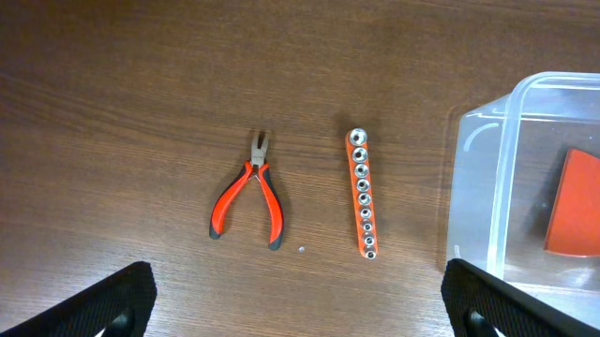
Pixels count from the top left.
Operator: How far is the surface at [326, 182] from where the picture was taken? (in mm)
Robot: 294 millimetres
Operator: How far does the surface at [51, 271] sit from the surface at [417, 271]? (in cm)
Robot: 37.0 centimetres
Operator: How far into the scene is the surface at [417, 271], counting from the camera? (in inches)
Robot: 11.5 inches
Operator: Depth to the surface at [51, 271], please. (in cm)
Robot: 31.0 centimetres
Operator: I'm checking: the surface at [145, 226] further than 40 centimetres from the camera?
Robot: No
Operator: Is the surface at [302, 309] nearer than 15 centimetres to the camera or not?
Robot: No
